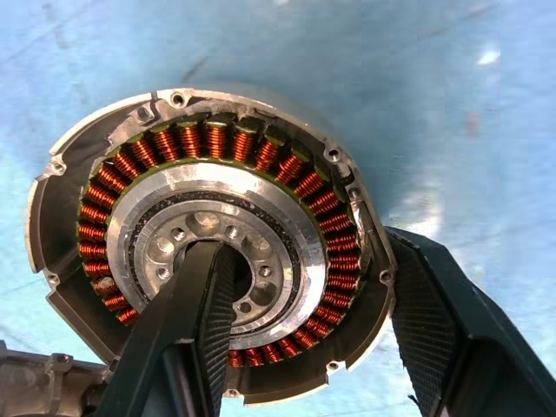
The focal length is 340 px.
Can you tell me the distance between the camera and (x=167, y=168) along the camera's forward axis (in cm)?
8.7

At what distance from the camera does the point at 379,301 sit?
0.094m

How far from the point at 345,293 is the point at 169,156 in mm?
61

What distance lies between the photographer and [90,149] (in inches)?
3.87

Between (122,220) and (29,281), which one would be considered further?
(29,281)

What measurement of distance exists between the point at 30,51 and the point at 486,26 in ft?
0.411

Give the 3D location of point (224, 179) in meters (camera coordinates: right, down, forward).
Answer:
(-0.013, -0.009, 0.087)

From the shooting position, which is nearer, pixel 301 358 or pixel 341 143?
pixel 341 143

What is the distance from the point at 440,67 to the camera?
0.086 m

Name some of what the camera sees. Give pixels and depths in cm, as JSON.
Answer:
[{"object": "motor housing", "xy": [209, 174], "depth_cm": 8.7}]

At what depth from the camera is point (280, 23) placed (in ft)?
0.284

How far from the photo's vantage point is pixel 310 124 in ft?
0.265

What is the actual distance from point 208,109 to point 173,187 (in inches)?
0.87

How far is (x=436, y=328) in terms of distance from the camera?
0.067m

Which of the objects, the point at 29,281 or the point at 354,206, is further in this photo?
the point at 29,281

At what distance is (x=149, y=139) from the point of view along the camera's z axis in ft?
0.289

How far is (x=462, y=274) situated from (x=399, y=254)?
0.062ft

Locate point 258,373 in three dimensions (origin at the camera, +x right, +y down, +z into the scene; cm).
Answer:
(-0.6, 5.2, 11.2)
